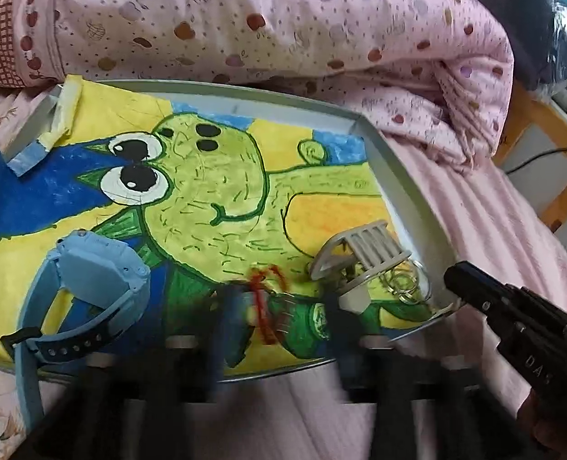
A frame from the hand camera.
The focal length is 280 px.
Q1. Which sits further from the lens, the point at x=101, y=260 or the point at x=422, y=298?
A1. the point at x=422, y=298

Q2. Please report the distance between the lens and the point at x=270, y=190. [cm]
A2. ~22.6 cm

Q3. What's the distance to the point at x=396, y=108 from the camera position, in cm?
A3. ~35.0 cm

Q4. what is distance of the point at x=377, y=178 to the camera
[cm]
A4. ~29.0 cm

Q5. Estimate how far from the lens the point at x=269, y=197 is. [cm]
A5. ~22.0 cm

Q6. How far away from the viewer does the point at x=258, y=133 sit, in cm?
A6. ~26.3 cm

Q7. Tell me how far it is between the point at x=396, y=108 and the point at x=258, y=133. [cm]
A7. ~22.0 cm

